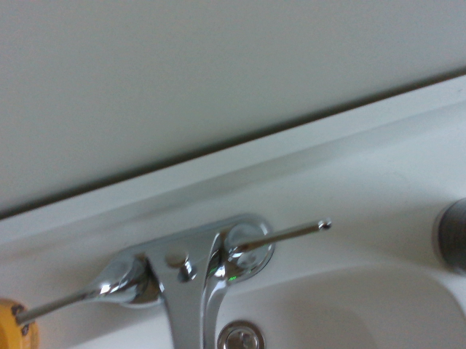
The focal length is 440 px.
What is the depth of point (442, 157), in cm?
36.0
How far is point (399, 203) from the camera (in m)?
0.359
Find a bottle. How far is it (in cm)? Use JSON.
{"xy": [452, 233], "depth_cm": 34.7}
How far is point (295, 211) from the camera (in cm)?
36.7
